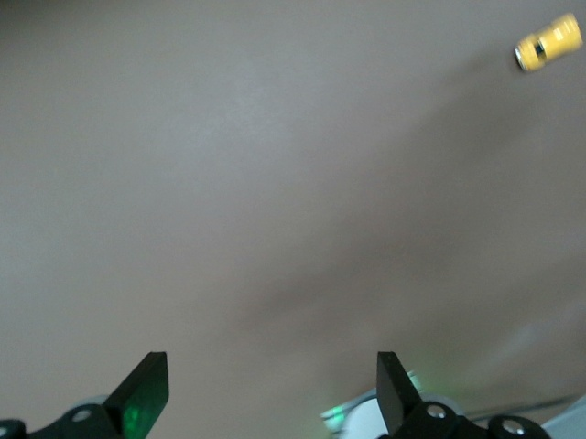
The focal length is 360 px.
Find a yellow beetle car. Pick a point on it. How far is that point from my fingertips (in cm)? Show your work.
Where the fingertips would meet: pixel (273, 357), depth: about 16.4 cm
Yellow beetle car: pixel (560, 38), depth: about 55.6 cm
Ahead = object depth - fingertip depth = 55.6 - 16.4 = 39.2 cm
Right of the fingertips: about 42.8 cm
Down from the fingertips: about -35.3 cm
Straight-line distance = sqrt(ahead^2 + right^2 + down^2) = sqrt(39.2^2 + 42.8^2 + (-35.3)^2) = 67.9 cm
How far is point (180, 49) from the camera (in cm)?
57.1
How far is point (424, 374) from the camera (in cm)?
69.9
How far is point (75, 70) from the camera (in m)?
0.567
